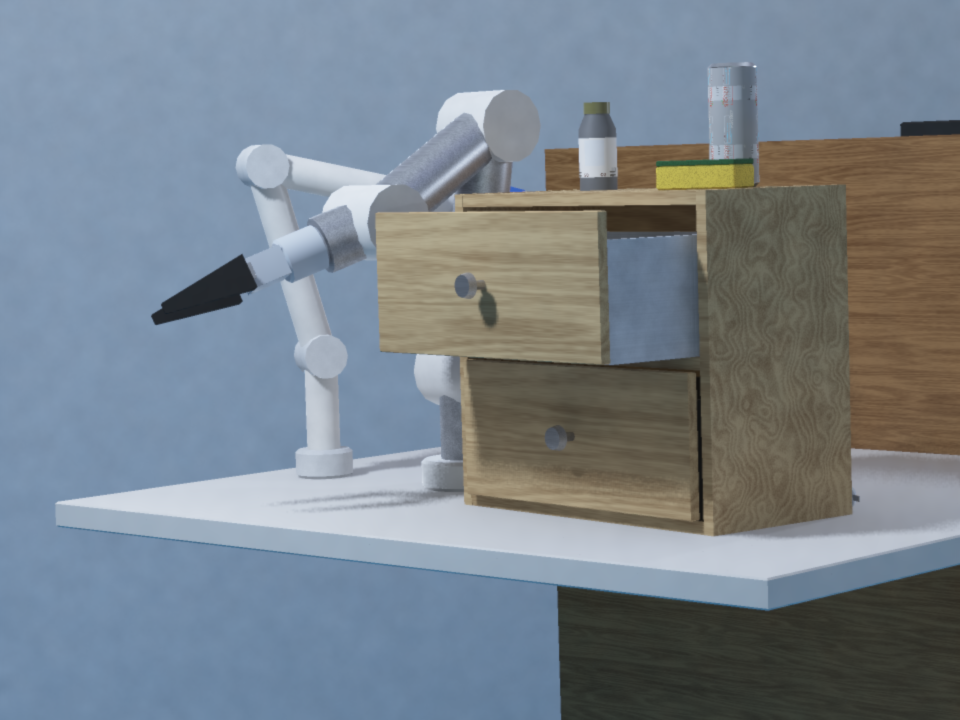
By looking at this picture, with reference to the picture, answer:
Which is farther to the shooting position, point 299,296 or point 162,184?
point 162,184

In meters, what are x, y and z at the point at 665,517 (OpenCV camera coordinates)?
(0.191, 0.162, 2.686)

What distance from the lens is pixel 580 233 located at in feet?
8.466

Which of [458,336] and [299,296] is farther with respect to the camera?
[299,296]

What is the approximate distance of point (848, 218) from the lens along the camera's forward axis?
11.079 feet

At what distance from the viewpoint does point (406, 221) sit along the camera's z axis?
279.5cm

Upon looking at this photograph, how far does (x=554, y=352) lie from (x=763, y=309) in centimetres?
22.9

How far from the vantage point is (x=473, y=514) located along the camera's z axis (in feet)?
9.424

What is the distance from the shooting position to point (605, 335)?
2573 mm

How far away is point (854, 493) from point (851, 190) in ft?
2.173

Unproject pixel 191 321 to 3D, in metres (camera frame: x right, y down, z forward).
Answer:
(-0.586, -0.078, 5.295)

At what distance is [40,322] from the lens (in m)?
5.238

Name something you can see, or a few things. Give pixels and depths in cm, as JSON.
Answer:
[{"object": "bottle", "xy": [597, 148], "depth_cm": 292.4}, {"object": "can", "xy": [733, 112], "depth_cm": 279.6}]

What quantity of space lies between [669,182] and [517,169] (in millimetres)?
2657

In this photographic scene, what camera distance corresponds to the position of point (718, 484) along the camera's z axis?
8.699 ft

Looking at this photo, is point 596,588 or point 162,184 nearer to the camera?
point 596,588

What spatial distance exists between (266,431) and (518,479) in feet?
8.273

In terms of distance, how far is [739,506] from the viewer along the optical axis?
2672mm
